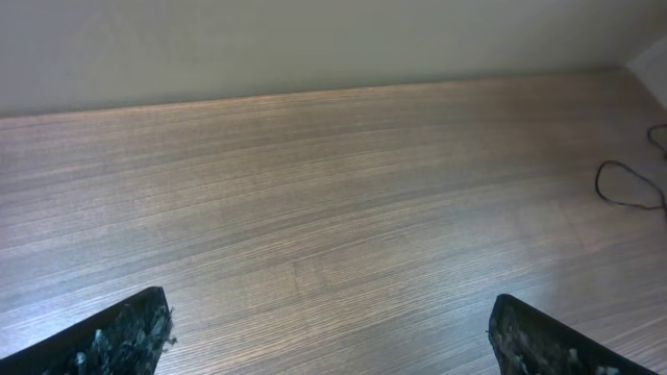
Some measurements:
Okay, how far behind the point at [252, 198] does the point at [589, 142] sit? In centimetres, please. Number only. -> 21.6
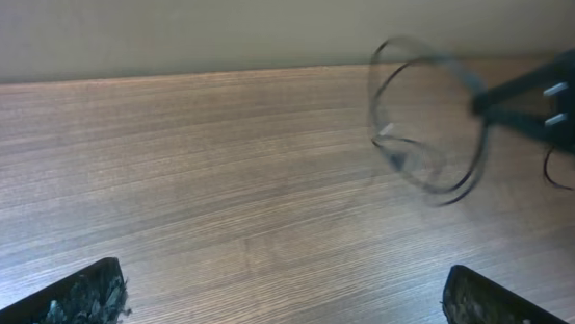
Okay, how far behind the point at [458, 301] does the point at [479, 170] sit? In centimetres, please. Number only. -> 50.9
